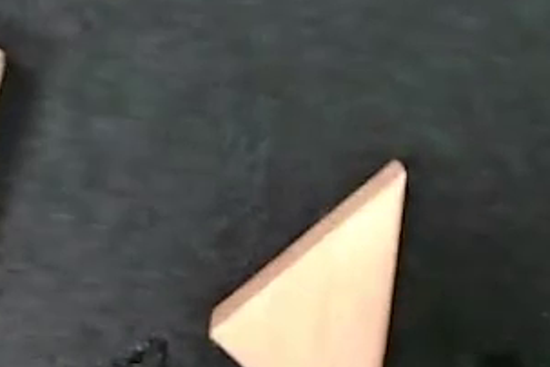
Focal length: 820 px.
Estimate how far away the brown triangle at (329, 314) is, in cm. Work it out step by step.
Real span ~ 2.4 cm
Opposite edges: (222, 301), (388, 322)
Apparent span = sqrt((388 - 222)**2 + (322 - 301)**2) = 167 px
Depth = focal length * real span / apparent span = 820 * 2.4 / 167 = 11.8 cm
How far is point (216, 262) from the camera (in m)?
0.12
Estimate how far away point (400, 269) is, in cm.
12.3
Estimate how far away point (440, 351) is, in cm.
12.8
